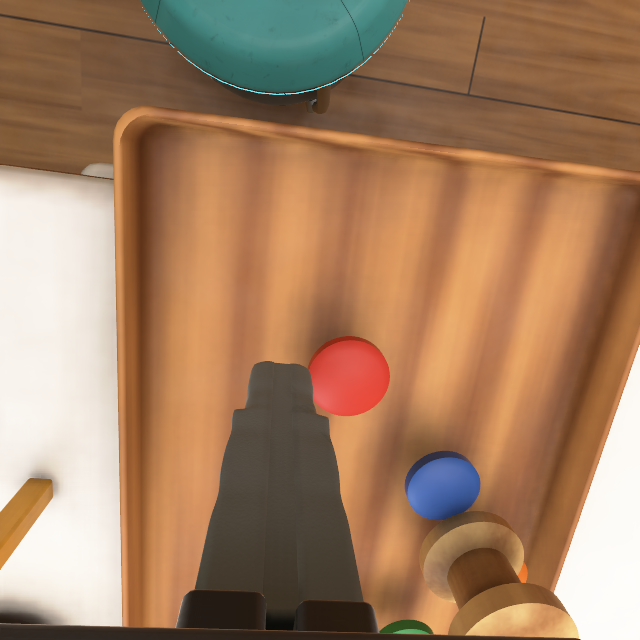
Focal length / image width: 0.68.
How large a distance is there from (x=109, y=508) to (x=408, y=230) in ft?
0.796

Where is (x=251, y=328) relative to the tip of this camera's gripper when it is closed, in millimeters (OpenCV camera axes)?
(-22, -19, 75)

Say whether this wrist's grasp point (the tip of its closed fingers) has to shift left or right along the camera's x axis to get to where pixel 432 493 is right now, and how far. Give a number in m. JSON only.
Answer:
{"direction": "right", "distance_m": 0.075}

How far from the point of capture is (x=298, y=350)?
24.6cm

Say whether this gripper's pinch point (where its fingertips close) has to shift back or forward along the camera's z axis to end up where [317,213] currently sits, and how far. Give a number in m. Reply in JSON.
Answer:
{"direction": "forward", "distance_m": 0.059}

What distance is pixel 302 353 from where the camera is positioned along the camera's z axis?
0.247 metres

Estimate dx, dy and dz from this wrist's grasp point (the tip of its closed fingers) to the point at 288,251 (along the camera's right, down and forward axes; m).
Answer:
(-0.001, -0.059, 0.064)

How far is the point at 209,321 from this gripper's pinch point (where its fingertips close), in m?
0.087

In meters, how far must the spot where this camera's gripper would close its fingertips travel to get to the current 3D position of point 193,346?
0.093

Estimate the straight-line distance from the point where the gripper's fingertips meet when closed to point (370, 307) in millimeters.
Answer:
93

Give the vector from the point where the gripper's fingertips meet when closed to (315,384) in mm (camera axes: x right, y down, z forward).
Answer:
(13, 7, 44)

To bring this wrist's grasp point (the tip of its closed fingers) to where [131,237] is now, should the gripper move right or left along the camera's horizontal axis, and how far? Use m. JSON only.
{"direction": "left", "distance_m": 0.071}

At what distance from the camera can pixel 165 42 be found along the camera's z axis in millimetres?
836

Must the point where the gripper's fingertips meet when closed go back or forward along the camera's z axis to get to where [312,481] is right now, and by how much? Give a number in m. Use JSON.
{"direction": "back", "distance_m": 0.067}

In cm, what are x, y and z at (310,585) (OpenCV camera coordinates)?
(-0.2, 4.4, 7.3)

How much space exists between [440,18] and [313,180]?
85.6cm

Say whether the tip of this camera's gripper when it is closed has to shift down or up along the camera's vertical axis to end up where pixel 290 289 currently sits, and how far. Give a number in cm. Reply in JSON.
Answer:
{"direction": "up", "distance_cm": 4.0}

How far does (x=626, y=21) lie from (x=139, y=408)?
3.809 feet

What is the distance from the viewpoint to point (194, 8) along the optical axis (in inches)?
19.24

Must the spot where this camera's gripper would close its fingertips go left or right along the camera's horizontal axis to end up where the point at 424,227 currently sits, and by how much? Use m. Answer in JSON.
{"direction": "right", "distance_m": 0.070}
